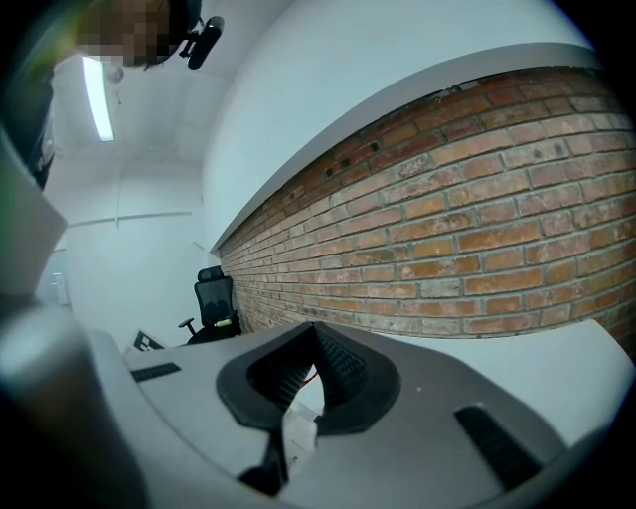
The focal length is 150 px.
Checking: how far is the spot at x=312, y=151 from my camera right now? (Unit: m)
0.470 m

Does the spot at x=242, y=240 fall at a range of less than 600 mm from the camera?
nope

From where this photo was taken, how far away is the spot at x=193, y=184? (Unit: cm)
205.2 cm

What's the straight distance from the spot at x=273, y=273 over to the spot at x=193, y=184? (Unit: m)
2.571 m

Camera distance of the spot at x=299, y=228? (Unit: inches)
27.8 in

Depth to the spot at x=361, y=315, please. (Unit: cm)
53.0 cm

